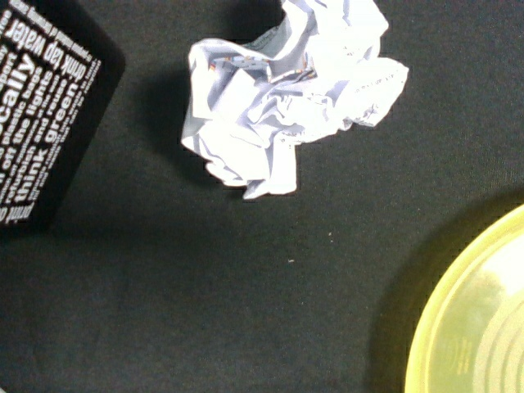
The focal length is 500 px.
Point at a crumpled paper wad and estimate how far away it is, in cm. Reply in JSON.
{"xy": [286, 98], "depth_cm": 19.0}
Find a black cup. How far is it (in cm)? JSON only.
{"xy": [45, 115], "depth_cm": 17.7}
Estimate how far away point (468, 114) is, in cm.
22.9
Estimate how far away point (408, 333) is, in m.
0.231
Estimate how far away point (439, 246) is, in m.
0.230
